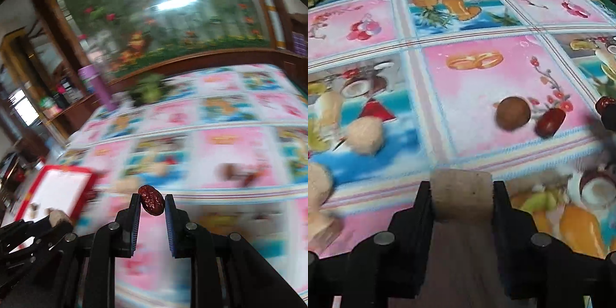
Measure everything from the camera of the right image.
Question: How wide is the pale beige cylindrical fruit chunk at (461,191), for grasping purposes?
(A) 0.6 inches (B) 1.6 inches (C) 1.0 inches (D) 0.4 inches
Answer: (C) 1.0 inches

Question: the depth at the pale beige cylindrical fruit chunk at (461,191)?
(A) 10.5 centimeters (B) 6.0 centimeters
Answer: (A) 10.5 centimeters

